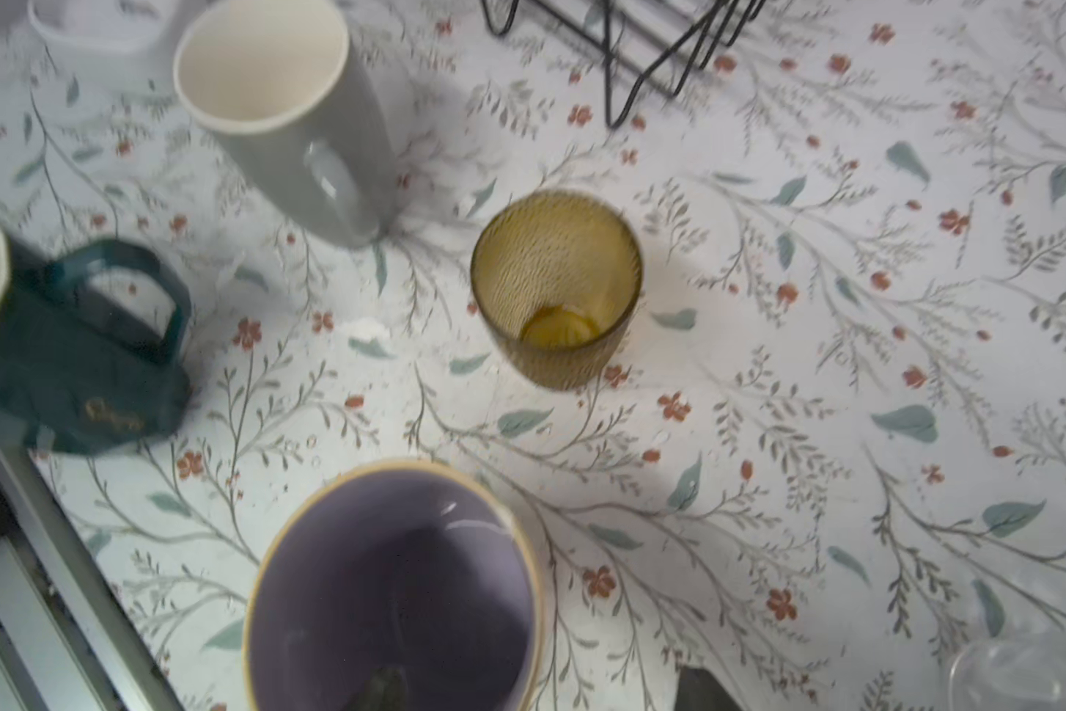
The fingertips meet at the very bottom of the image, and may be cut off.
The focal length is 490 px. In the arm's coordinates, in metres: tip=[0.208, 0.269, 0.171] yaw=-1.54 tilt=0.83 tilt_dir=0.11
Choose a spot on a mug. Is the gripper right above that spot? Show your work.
Mug: at (270, 74)
Going straight down, the gripper lands at: (567, 650)
Offset right in the picture ≈ -0.147 m
Offset up in the picture ≈ 0.253 m
Picture right, in the arm's axes = (cos(yaw), sin(yaw)) = (cos(-1.54), sin(-1.54)) = (0.031, -1.000)
Picture up, in the arm's axes = (-sin(yaw), cos(yaw)) = (1.000, 0.031)
Move = offset right × picture right + offset up × picture up = -0.147 × (0.031, -1.000) + 0.253 × (1.000, 0.031) = (0.248, 0.155) m
Target = tip + move = (0.208, 0.269) + (0.248, 0.155) = (0.456, 0.424) m
Length of the move = √(0.248² + 0.155²) = 0.292 m
Lined up (within 0.02 m)? 0.292 ≥ 0.02, so no
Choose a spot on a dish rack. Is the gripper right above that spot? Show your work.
Dish rack: at (656, 31)
Going straight down, the gripper lands at: (567, 650)
Offset right in the picture ≈ 0.066 m
Offset up in the picture ≈ 0.377 m
Picture right, in the arm's axes = (cos(yaw), sin(yaw)) = (cos(-1.54), sin(-1.54)) = (0.031, -1.000)
Picture up, in the arm's axes = (-sin(yaw), cos(yaw)) = (1.000, 0.031)
Move = offset right × picture right + offset up × picture up = 0.066 × (0.031, -1.000) + 0.377 × (1.000, 0.031) = (0.379, -0.054) m
Target = tip + move = (0.208, 0.269) + (0.379, -0.054) = (0.587, 0.215) m
Length of the move = √(0.379² + (-0.054)²) = 0.383 m
Lined up (within 0.02 m)? 0.383 ≥ 0.02, so no
